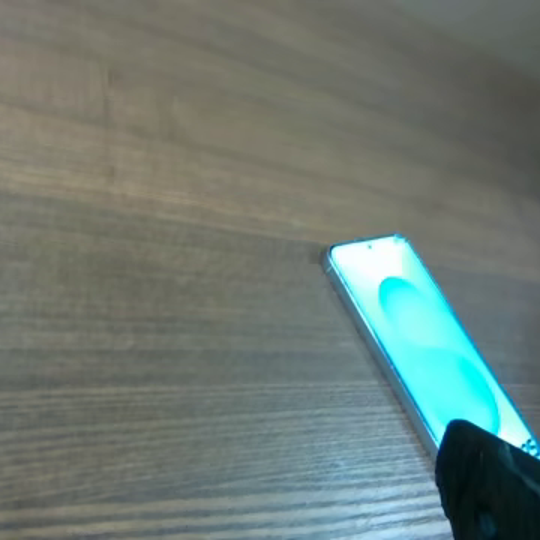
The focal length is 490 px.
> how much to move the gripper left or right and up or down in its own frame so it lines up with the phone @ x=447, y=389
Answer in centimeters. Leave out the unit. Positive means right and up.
[12.0, -8.8]
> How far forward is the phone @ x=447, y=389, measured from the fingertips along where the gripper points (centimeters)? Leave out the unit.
12.2
